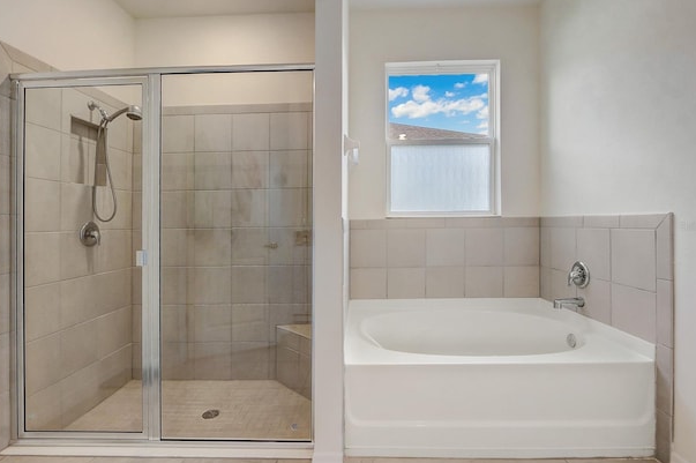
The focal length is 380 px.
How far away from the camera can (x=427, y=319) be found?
2.55m

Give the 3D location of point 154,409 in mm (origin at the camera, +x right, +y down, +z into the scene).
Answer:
(-939, 861, 1880)

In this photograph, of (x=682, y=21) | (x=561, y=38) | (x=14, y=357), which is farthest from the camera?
(x=561, y=38)

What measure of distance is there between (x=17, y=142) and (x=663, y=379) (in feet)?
10.4

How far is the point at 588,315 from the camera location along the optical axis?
217 centimetres

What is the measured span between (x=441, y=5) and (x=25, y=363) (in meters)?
3.18

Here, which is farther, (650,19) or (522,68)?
(522,68)

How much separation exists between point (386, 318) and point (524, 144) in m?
1.55

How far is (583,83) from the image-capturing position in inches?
86.1

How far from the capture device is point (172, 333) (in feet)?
6.36

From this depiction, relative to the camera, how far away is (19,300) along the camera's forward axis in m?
1.86

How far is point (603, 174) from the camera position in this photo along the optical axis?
205 centimetres

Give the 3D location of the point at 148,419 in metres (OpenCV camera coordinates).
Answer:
(-0.96, 0.91, 1.87)

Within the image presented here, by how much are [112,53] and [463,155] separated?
249 cm

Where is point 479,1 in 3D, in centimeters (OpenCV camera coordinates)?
(90, -156, 258)

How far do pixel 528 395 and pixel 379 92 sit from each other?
205 cm

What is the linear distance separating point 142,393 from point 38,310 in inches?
25.5

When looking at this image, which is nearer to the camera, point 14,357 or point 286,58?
point 14,357

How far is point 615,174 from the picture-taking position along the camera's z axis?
195 centimetres

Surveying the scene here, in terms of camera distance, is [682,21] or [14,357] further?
[14,357]

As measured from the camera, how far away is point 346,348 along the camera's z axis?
1.91 m

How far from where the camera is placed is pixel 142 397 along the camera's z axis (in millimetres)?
1894

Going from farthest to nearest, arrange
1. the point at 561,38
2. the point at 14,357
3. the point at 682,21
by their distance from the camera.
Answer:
the point at 561,38 → the point at 14,357 → the point at 682,21
